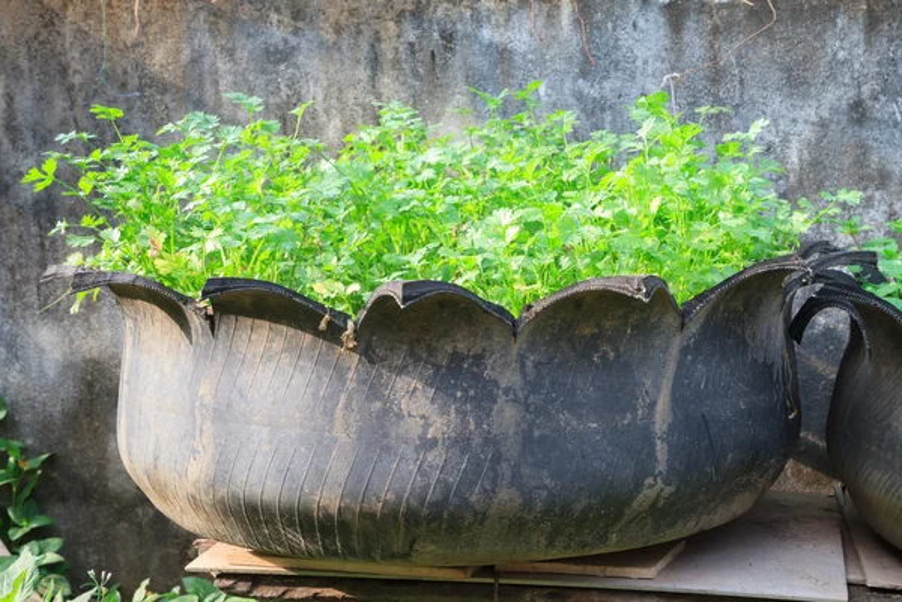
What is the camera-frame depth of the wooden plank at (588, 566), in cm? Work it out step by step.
Edges: (495, 571), (685, 546)
Real size parallel to the image plane ≈ 35.3 cm
Size in the image = √((685 - 495)² + (571 - 546)²) = 192 px
Focal length ≈ 1120 px
Depth = focal length × real size / size in the image = 1120 × 35.3 / 192 = 205.9 cm
